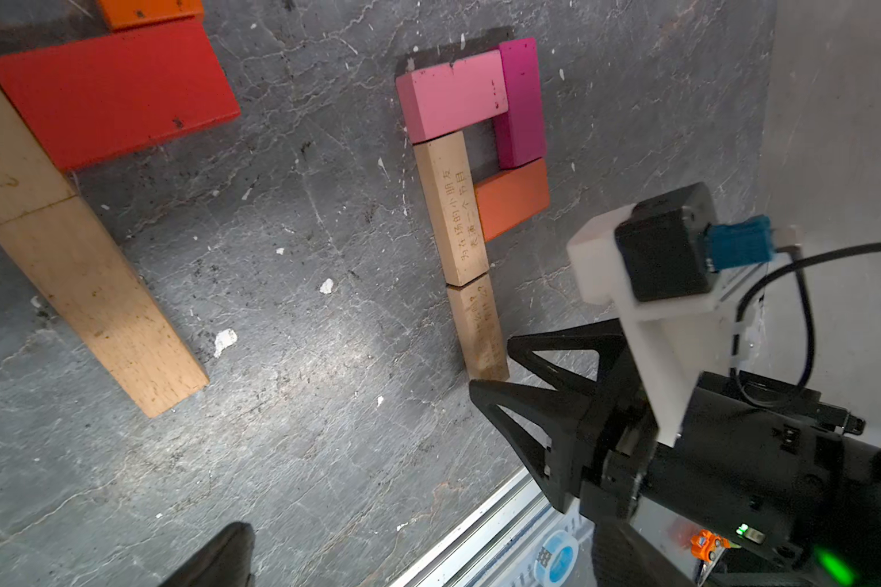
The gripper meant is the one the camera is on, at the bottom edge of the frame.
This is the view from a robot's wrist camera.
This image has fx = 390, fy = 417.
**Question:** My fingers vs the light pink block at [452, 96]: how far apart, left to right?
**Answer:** 1.3 cm right

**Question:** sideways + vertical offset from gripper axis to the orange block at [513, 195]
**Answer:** 5.3 cm right, 5.1 cm up

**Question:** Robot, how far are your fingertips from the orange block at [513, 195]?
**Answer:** 19.5 cm

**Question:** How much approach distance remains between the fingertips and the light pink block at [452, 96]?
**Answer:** 16.1 cm

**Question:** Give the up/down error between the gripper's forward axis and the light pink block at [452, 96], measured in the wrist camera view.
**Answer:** 9.8 cm up

